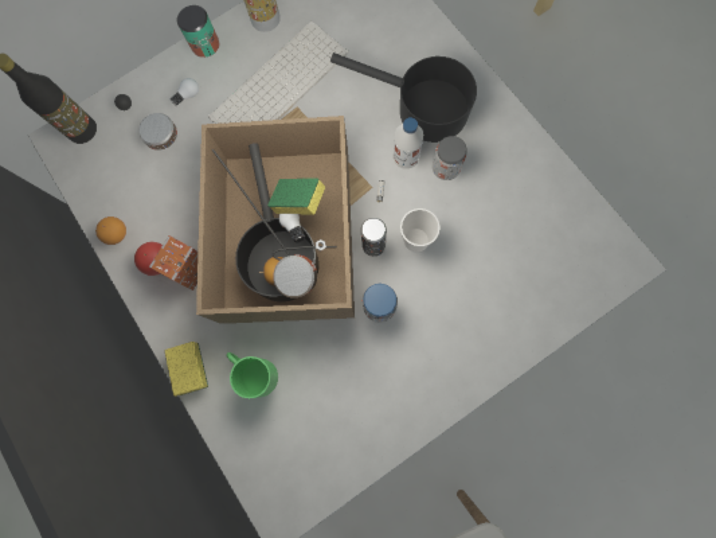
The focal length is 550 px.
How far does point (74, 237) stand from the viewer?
1559 mm

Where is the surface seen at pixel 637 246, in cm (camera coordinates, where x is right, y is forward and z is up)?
(61.5, 122.3, 4.9)

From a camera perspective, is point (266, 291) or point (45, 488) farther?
point (266, 291)

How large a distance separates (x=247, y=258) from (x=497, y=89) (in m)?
0.718

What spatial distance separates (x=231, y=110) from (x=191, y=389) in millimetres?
654

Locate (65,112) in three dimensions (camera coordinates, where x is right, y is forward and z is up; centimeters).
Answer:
(-65.6, 119.6, 35.0)

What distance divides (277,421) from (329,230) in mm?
433

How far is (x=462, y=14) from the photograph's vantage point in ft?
6.887

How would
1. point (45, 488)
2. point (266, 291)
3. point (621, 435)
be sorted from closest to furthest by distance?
point (45, 488) < point (266, 291) < point (621, 435)

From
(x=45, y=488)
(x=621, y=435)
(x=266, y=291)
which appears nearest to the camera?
(x=45, y=488)

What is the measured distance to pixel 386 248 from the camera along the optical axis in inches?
48.82

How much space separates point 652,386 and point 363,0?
4.835 feet

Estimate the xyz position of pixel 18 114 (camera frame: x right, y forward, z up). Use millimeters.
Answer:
(-1325, 2074, 598)

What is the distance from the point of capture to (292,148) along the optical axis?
1.249m

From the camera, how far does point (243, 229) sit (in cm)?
125.7

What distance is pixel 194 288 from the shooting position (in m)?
1.232

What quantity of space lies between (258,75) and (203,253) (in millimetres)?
507

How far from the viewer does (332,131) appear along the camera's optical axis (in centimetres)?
117.2

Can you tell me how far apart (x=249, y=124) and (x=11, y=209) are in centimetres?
63.5

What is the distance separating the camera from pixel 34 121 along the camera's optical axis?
2.066 m

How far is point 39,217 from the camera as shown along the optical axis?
1.407m
